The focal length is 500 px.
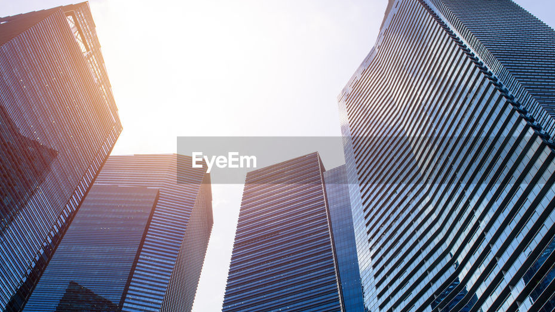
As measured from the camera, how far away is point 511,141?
70.6 m

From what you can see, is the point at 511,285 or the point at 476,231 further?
the point at 476,231

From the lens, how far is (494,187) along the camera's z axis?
7238 centimetres

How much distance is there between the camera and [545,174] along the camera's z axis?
61.6m

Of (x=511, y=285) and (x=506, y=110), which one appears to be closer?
(x=511, y=285)

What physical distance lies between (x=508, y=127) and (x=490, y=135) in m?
4.63

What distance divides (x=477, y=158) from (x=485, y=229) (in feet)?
41.4

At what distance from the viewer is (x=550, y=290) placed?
55.4 metres

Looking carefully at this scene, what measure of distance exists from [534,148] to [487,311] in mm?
22890

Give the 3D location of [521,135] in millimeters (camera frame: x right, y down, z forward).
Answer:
(34029, -2896, 68440)

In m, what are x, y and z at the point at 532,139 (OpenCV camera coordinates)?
(34.07, -2.14, 65.43)

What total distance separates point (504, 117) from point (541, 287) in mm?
27291

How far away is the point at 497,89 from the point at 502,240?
972 inches

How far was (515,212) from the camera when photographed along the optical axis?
216ft

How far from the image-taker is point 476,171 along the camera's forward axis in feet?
256

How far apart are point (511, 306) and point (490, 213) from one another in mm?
14846

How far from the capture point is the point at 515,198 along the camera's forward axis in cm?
6649

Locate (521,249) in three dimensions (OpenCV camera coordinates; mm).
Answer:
(31179, 11861, 62596)

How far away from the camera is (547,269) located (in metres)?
57.0

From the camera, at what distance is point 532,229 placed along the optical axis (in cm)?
6137
